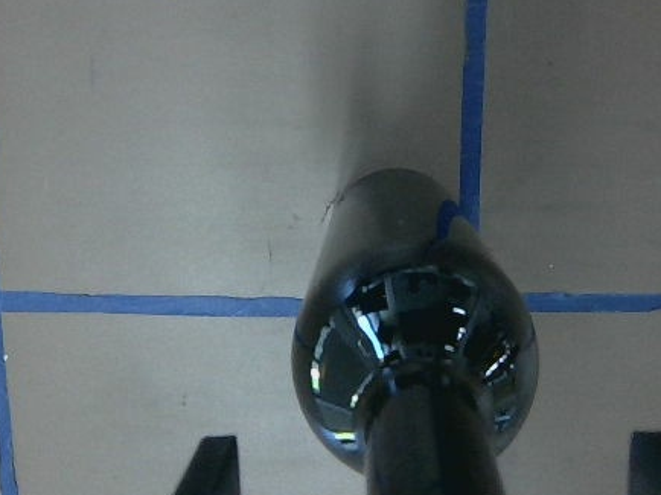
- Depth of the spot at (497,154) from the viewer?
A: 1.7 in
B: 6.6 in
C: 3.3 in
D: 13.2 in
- D
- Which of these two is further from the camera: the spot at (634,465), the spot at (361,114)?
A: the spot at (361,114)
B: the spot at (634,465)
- A
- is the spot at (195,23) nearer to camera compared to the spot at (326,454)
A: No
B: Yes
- B
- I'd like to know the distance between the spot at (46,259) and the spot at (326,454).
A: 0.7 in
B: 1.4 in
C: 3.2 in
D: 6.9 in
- D
